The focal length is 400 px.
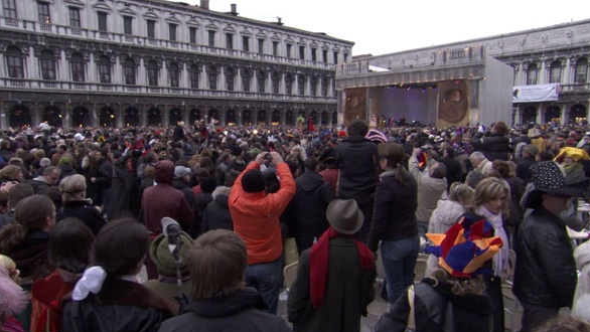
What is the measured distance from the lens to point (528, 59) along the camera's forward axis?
143 feet

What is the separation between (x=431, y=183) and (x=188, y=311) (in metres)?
4.70

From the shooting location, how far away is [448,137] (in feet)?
46.7

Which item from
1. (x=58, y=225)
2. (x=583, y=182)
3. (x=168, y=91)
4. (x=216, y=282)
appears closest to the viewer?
(x=216, y=282)

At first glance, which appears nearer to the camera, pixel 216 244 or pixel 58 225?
pixel 216 244

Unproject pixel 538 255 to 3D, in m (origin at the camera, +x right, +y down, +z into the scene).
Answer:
(1.86, 0.68, 3.12)

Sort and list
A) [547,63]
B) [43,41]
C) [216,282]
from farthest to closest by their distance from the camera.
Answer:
1. [547,63]
2. [43,41]
3. [216,282]

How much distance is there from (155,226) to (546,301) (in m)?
3.84

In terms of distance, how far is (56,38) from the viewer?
2962 cm

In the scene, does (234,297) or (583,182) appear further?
(583,182)

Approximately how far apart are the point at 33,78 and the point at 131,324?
32.9 meters

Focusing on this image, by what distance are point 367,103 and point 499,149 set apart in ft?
89.3

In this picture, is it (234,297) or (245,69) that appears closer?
(234,297)

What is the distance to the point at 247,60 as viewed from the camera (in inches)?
1626

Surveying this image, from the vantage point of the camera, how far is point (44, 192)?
4.70 metres

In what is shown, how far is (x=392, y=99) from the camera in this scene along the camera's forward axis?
36559 millimetres

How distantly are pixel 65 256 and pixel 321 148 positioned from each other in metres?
7.54

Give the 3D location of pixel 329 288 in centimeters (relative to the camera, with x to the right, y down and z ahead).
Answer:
(25, 88, 292)

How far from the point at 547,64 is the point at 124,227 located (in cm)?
4967

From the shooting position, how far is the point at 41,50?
29.2 metres

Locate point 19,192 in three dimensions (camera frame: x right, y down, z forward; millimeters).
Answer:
(-2849, 276, 4138)

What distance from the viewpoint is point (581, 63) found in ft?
133

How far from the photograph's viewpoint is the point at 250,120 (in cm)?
4323
